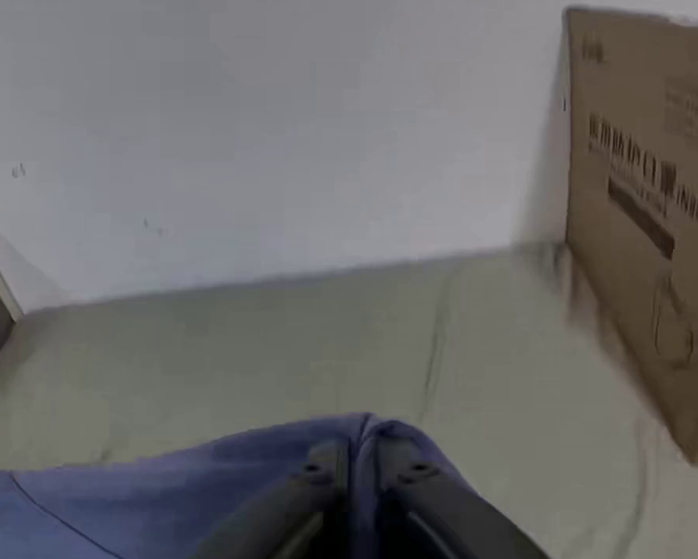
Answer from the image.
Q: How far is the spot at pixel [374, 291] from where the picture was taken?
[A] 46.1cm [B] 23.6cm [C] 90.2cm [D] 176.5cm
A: [C] 90.2cm
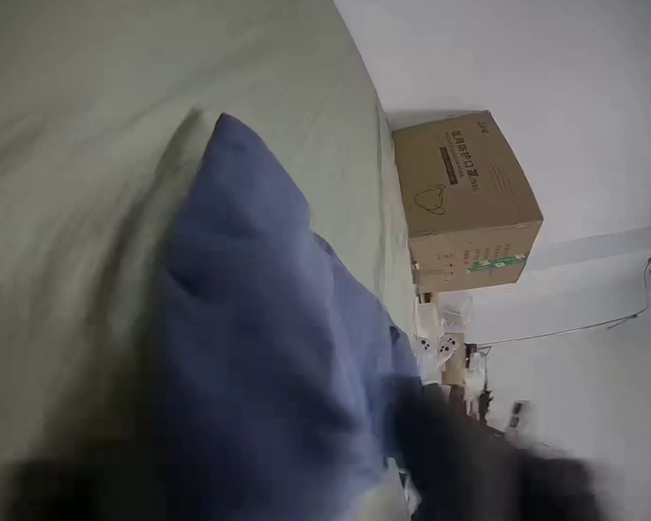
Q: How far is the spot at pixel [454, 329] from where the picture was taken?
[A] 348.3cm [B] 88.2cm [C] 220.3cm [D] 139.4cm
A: [D] 139.4cm
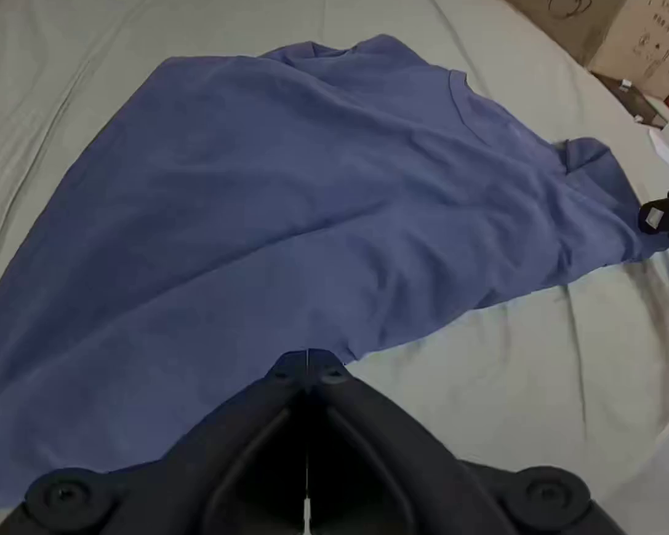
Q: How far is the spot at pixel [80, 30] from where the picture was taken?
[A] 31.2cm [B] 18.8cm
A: [A] 31.2cm
